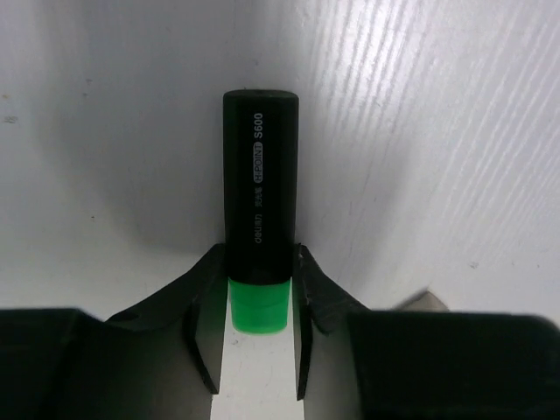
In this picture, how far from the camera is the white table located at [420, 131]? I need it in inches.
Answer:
about 4.7 inches
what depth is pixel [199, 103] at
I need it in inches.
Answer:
about 4.5 inches
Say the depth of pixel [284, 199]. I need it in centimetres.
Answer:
about 12.1 centimetres
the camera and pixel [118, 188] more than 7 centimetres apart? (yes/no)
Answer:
yes
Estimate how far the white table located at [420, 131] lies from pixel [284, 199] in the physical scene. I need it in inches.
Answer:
about 2.1 inches
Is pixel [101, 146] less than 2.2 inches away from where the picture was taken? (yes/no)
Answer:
no
